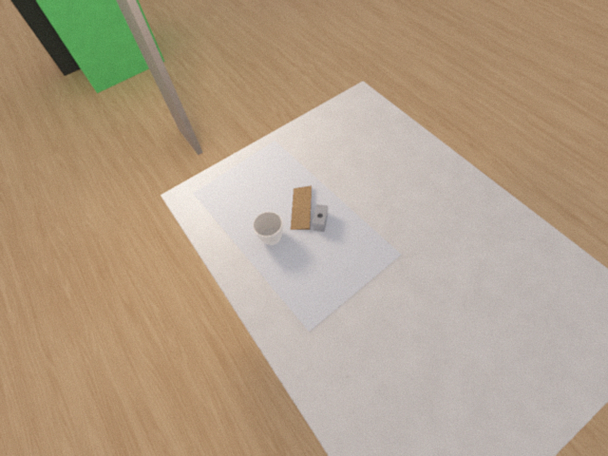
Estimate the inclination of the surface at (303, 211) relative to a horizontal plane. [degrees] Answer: approximately 13°
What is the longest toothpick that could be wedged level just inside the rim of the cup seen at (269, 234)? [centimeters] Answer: approximately 7.8 cm
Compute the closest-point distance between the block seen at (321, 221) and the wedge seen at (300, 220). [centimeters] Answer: approximately 1.0 cm
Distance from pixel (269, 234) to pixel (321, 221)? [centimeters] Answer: approximately 16.0 cm
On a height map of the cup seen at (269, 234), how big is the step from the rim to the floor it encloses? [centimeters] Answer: approximately 6.7 cm
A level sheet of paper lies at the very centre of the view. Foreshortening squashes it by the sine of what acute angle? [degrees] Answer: approximately 58°
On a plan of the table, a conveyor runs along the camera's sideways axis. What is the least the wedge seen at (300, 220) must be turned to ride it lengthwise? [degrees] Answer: approximately 87°
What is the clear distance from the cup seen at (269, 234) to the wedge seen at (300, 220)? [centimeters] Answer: approximately 2.8 cm
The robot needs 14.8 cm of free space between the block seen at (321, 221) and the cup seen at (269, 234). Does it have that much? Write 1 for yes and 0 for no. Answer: 0
